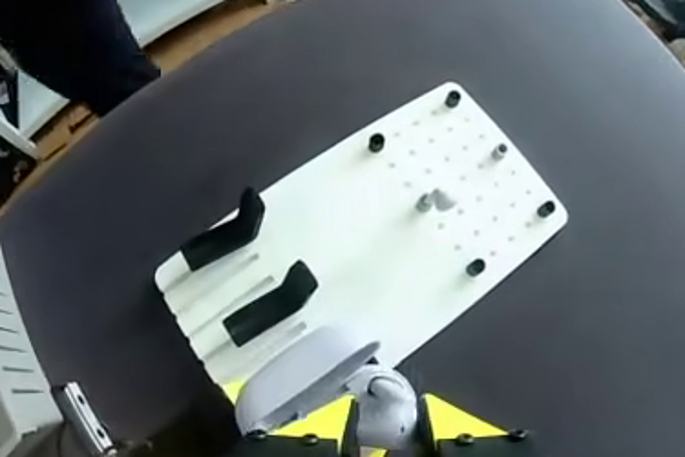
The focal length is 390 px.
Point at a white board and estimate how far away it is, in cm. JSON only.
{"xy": [389, 264], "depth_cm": 27.5}
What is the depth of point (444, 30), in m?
0.340
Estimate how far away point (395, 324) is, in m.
0.267
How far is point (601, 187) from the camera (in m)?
0.320
